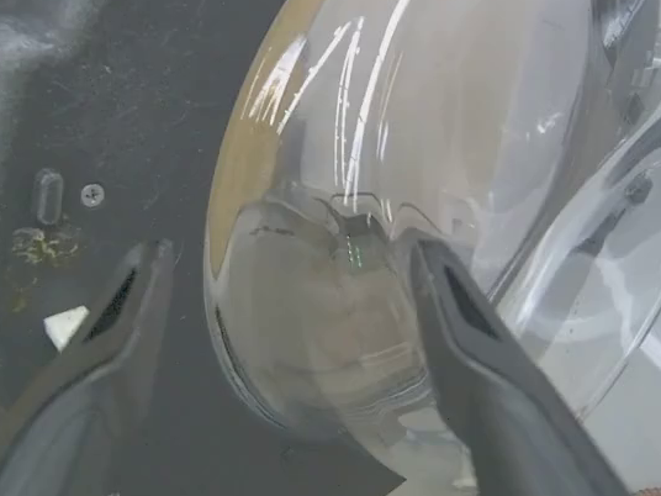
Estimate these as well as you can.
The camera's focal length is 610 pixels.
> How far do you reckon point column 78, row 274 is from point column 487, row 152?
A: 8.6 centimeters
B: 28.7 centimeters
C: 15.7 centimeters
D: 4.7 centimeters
C: 15.7 centimeters
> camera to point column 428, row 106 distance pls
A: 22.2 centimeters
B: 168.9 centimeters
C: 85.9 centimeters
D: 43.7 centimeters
A: 22.2 centimeters
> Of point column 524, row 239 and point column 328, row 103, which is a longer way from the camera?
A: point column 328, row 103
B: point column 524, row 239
B: point column 524, row 239
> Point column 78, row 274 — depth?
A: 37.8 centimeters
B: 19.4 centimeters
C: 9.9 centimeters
B: 19.4 centimeters
